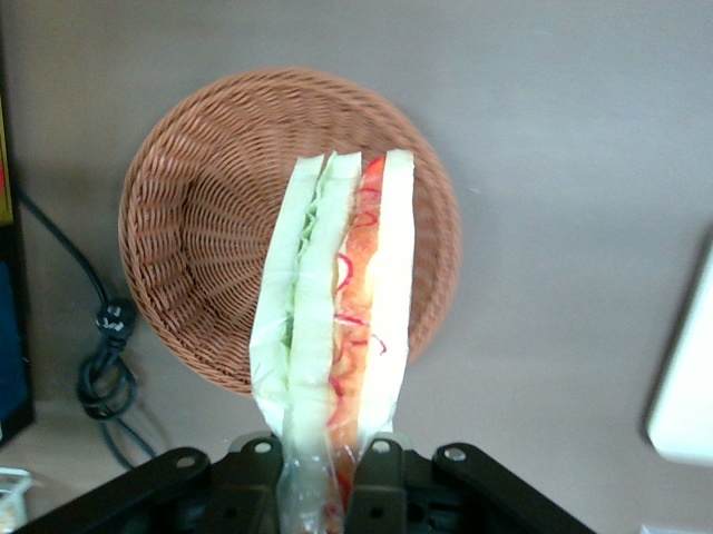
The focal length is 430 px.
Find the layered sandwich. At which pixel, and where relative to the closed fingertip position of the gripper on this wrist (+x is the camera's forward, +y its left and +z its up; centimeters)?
(334,323), offset (-3.1, -0.5, 3.7)

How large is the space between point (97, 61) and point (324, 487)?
1.393ft

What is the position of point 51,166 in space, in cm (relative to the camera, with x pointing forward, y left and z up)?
(40.8, 29.3, 10.1)

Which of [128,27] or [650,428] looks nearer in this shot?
[128,27]

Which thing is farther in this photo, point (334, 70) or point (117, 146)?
point (117, 146)

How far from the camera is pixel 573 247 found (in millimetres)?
414

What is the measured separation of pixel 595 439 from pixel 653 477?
0.086 meters

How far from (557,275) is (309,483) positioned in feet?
1.225

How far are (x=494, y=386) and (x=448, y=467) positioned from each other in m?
0.381

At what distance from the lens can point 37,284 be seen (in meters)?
0.442

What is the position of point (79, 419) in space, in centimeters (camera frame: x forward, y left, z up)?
(48.7, 31.7, -16.7)

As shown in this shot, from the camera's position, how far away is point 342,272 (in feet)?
0.459

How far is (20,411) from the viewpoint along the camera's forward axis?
44.0 cm

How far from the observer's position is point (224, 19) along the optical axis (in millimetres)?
369

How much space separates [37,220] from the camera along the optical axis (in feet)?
1.388

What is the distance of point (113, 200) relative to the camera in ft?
1.363

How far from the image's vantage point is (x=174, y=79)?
383 millimetres

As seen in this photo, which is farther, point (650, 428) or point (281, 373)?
point (650, 428)
